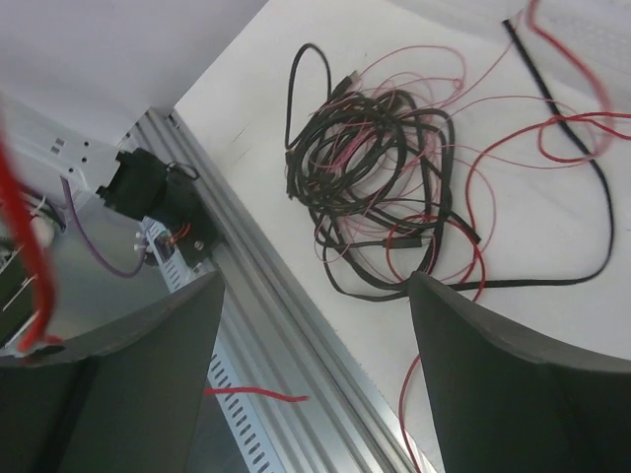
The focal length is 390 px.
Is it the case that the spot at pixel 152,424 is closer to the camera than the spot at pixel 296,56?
Yes

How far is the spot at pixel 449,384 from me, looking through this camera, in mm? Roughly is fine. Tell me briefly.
Approximately 107 millimeters.

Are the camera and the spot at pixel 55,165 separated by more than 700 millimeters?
No

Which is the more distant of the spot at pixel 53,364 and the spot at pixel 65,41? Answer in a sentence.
I'd go with the spot at pixel 65,41.

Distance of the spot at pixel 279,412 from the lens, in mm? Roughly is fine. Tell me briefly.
414 millimeters, roughly.

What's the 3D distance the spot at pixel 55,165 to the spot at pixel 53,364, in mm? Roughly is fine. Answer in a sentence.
That's roughly 446 millimeters.

